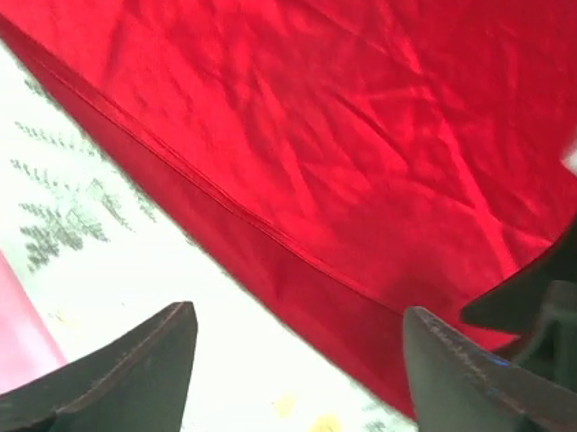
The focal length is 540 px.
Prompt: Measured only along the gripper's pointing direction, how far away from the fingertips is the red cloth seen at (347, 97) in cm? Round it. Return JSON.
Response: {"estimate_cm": 21}

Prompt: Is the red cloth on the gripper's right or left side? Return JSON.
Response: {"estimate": "right"}

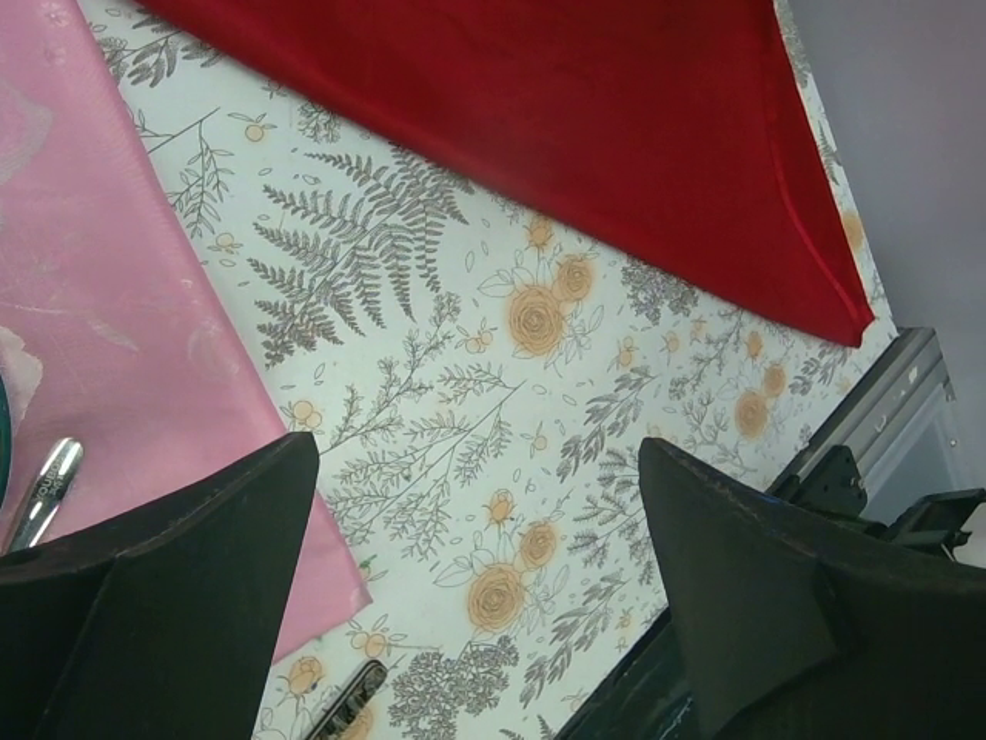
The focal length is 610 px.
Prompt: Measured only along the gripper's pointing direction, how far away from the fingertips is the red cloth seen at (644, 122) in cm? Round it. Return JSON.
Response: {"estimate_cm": 33}

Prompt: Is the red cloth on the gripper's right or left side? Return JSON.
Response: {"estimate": "right"}

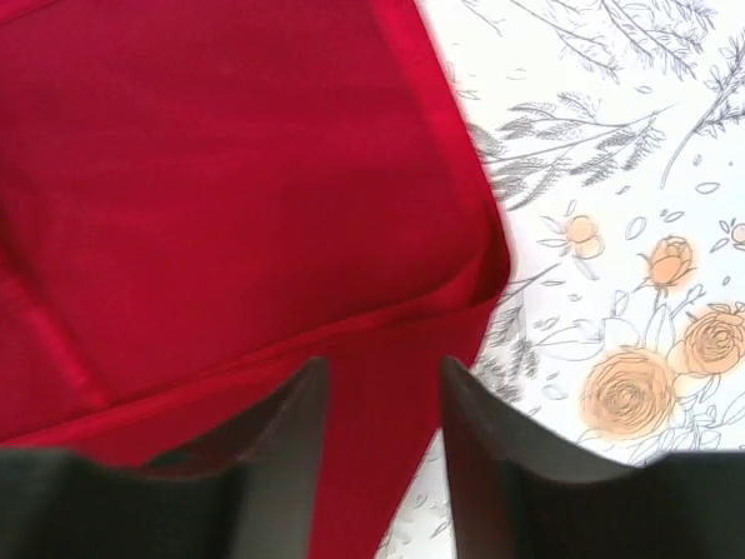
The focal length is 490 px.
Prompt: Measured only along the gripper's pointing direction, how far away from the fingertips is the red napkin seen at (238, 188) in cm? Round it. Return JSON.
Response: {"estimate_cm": 6}

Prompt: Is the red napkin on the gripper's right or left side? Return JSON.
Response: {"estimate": "left"}

